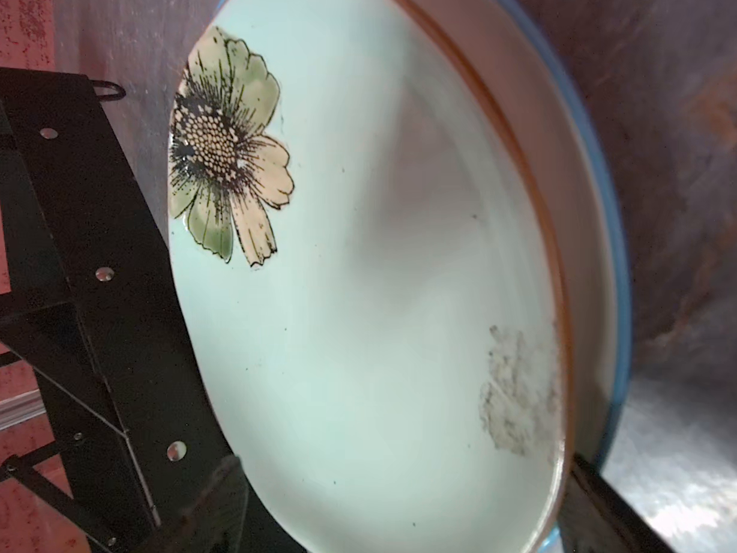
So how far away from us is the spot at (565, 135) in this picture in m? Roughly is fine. 0.08 m
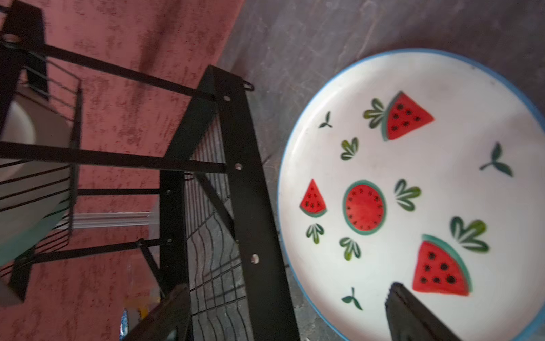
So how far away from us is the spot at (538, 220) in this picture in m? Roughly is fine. 0.10 m
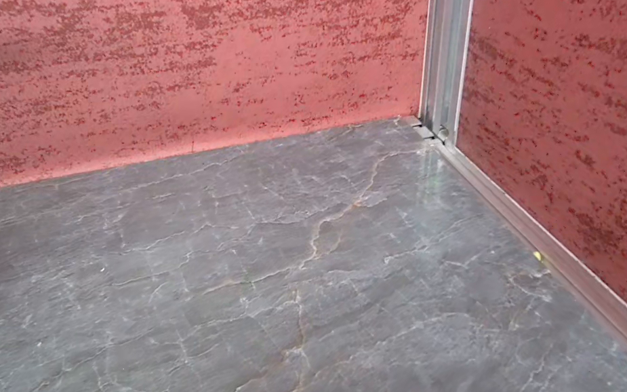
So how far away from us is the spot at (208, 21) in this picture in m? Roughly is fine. 0.43 m
